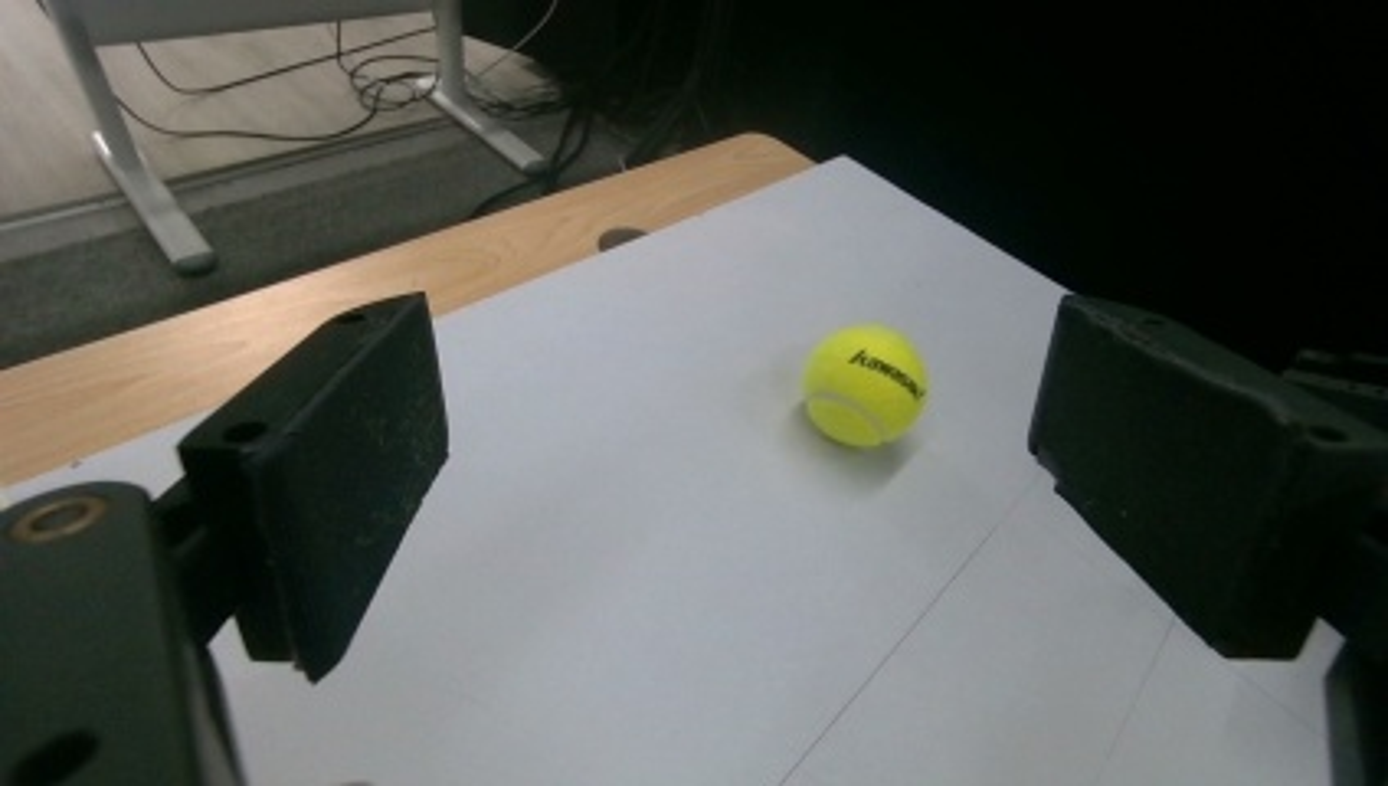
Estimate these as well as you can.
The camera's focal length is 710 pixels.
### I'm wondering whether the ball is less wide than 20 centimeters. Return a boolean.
True

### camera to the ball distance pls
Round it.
36 centimeters

